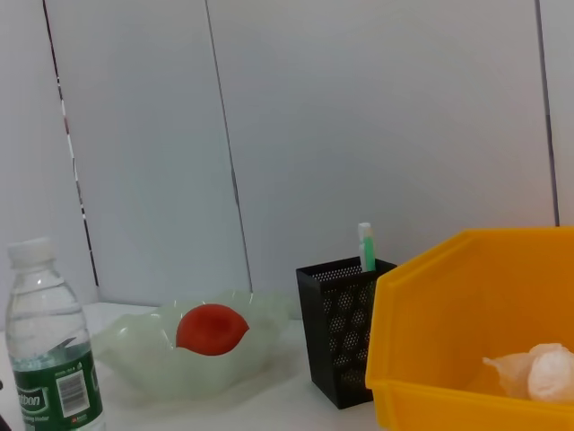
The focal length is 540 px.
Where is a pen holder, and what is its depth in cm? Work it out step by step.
Pixel: (345, 342)
Endpoints: (344, 259), (364, 402)
Span in pixels = sqrt((364 - 344)^2 + (402 - 259)^2) = 144 px
Physical span: about 13.1 cm
Depth = focal length * physical span / span in pixels = 540 * 13.1 / 144 = 49.1 cm
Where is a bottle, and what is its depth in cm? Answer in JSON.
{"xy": [50, 359], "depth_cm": 41.6}
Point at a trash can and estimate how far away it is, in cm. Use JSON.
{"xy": [448, 359], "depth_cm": 44.0}
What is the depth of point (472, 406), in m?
0.313
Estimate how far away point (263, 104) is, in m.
0.688
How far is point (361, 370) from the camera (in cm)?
45.8
